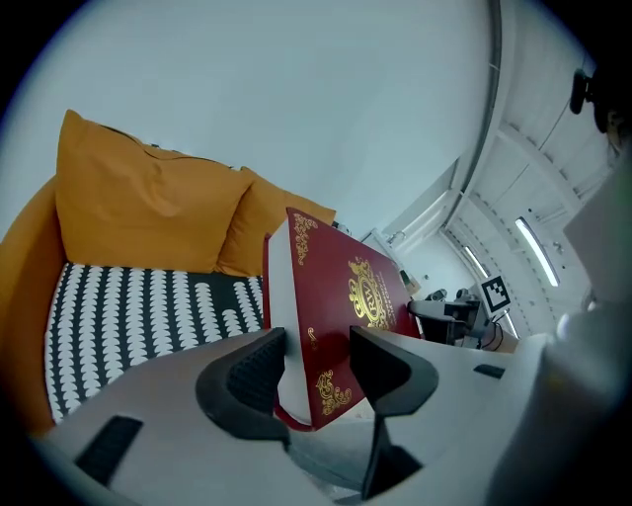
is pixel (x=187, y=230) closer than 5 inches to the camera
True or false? false
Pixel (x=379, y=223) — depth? 58.3 inches
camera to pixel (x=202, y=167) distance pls 11.0 inches
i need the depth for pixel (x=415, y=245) 171.3 inches
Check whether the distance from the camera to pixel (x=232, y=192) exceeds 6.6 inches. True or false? true
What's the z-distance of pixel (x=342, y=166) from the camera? 26.5 inches
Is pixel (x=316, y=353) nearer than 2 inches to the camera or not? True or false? false
